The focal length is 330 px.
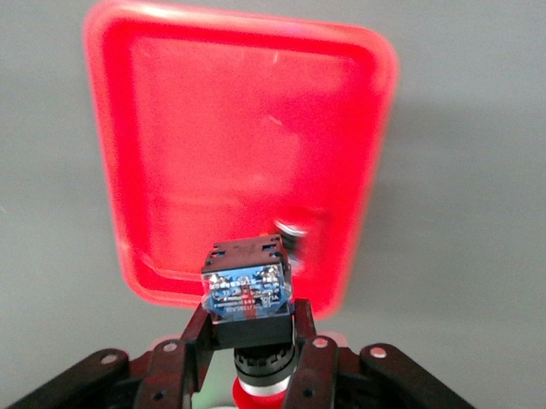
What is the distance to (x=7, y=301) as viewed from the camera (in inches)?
18.70

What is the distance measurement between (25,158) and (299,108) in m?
0.308

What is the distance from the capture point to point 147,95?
0.323m

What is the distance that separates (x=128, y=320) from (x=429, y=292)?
1.389 feet

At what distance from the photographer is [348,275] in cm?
42.0

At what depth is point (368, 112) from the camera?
11.96 inches

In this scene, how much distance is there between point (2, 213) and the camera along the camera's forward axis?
40.1 centimetres

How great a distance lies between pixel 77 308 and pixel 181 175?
283mm

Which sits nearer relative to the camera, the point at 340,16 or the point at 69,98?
the point at 340,16

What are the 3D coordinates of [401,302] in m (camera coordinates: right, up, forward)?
(0.167, -0.126, 0.438)

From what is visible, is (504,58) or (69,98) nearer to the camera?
(504,58)

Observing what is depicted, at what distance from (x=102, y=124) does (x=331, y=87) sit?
0.732ft

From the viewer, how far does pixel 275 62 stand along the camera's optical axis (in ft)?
0.991

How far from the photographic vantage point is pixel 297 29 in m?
0.277

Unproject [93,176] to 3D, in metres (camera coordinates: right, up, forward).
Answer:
(-0.206, 0.035, 0.371)

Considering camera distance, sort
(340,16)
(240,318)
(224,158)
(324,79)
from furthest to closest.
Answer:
(224,158) → (324,79) → (340,16) → (240,318)

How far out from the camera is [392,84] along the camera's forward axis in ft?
0.940

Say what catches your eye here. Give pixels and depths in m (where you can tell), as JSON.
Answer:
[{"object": "red button", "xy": [259, 399]}, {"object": "red tray", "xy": [240, 145], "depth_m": 0.343}]
